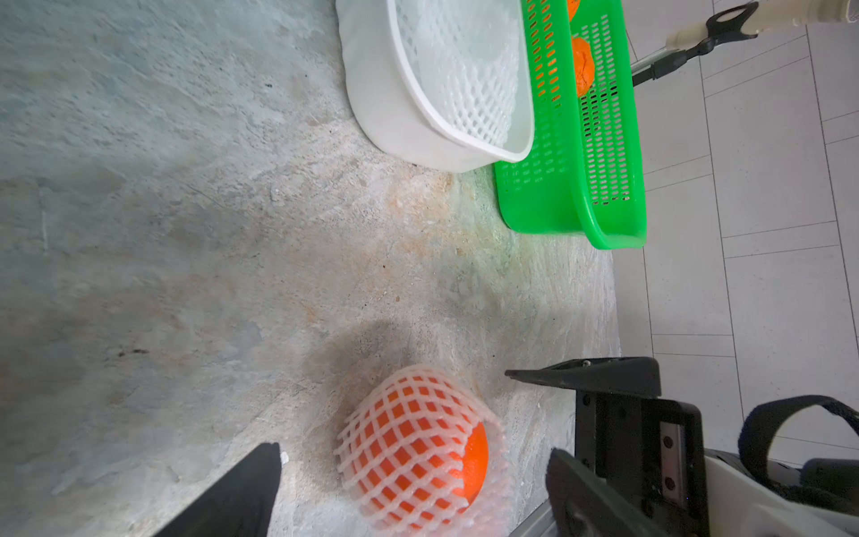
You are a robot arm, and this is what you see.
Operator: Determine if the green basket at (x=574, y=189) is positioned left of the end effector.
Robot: nope
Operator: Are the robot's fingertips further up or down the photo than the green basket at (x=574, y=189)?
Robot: down
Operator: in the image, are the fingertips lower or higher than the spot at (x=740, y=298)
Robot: lower
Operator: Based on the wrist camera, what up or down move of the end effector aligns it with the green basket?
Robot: up: 4.1 centimetres
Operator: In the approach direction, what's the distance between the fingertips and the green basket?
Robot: ~18.8 centimetres
